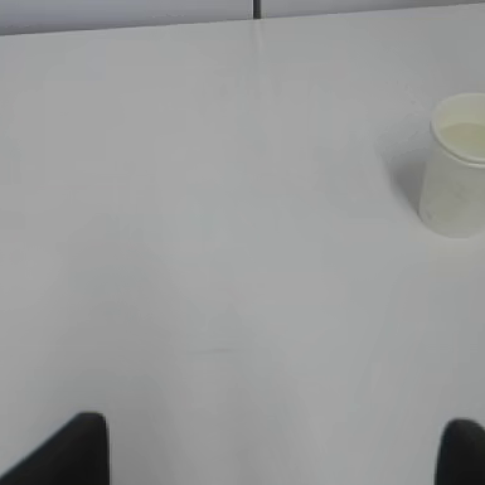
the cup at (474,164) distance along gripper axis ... 287 mm.
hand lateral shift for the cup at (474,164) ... Right: 122 mm.
